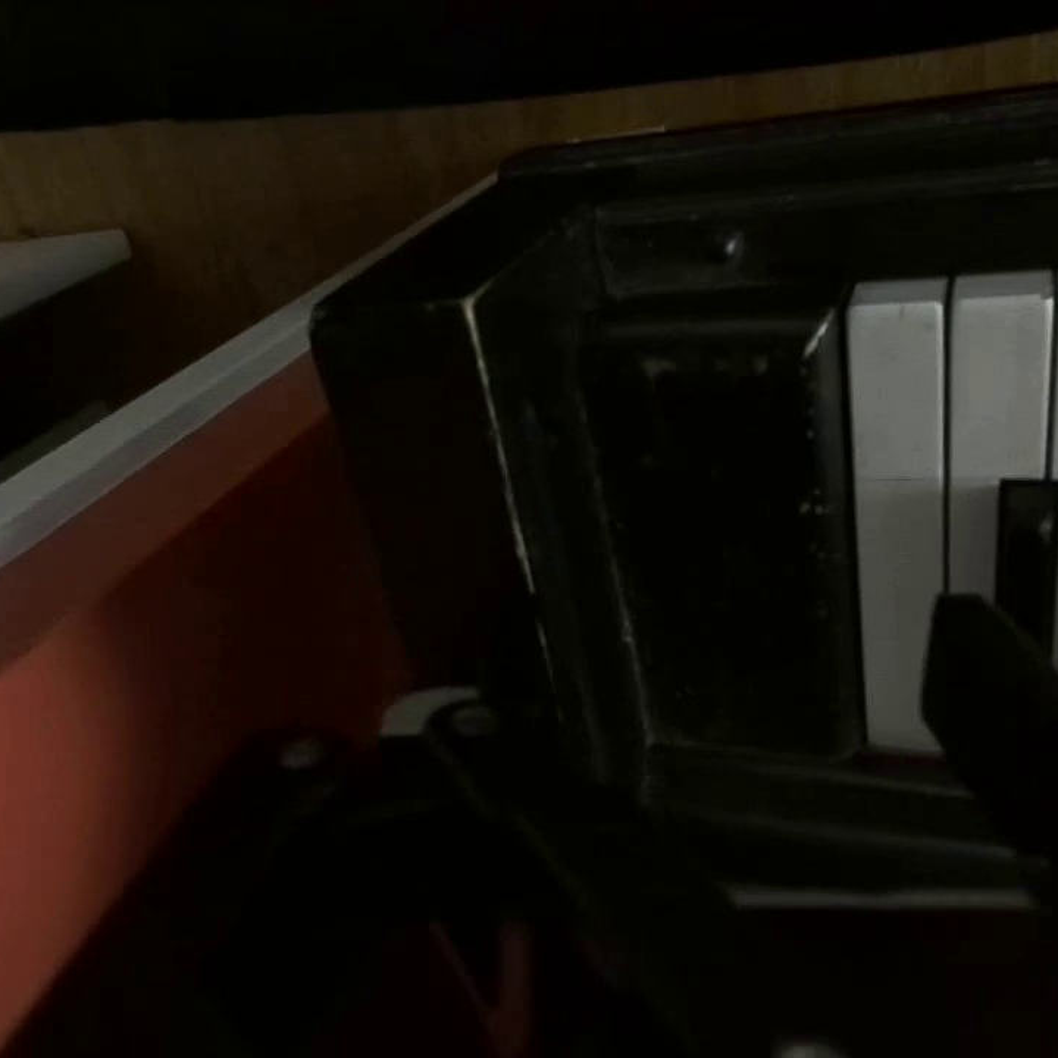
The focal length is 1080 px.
**Exceeds 40 millimeters in width: the outermost white key at <892, 321>? Answer in JSON.**
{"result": false}

**Please report the distance between the lens and the outermost white key at <892, 321>. Report lengths in millimetres. Answer in JSON.**
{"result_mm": 257}

